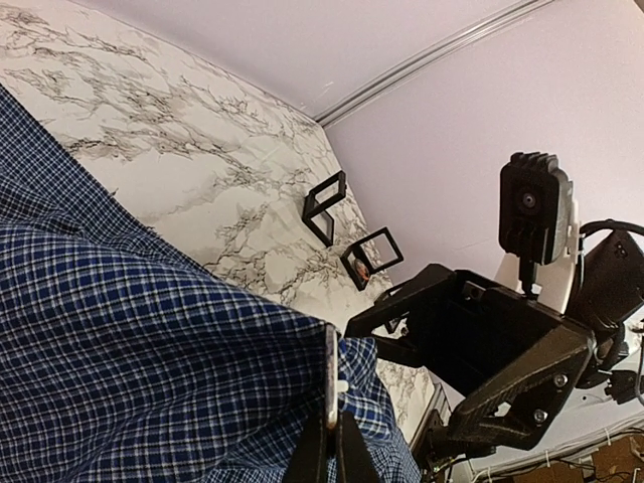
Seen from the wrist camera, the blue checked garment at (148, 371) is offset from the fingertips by 3.3 in left.
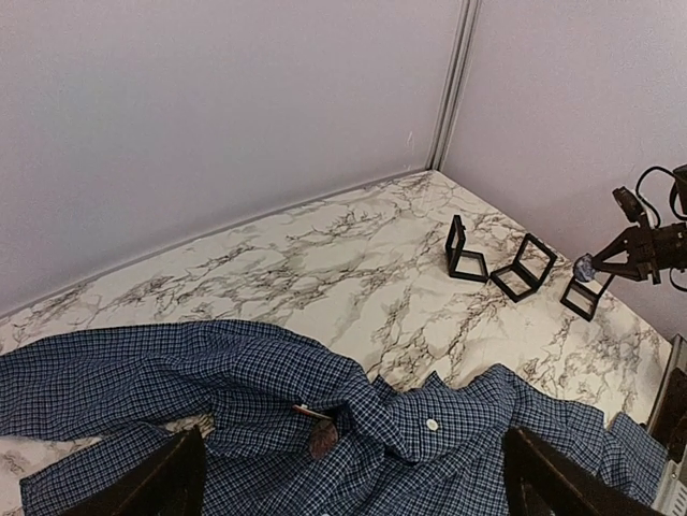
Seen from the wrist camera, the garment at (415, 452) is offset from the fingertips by 2.2 in right.
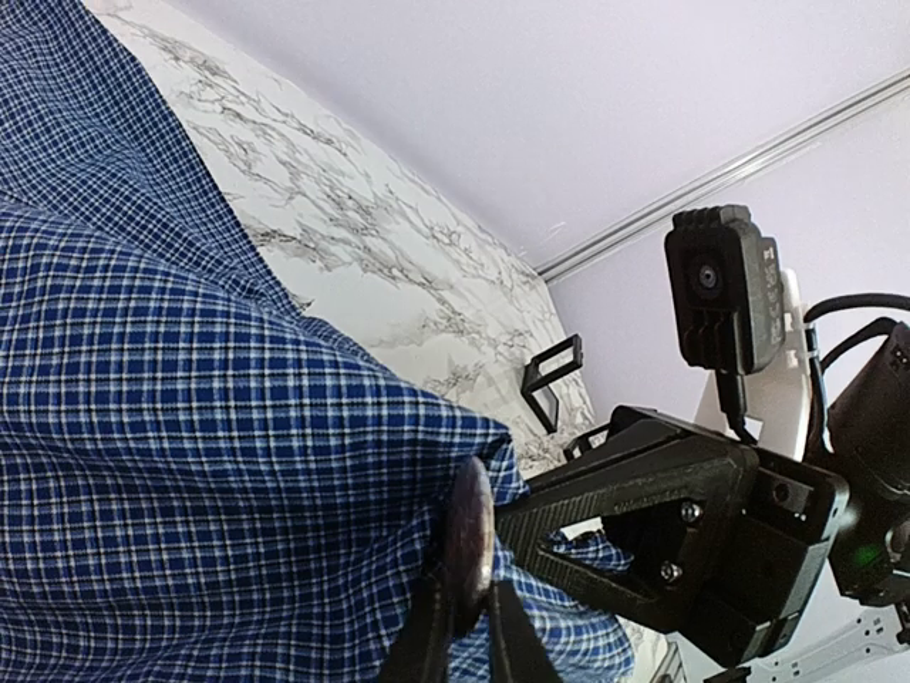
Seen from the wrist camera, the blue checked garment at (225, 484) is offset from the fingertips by 2.3 in left.
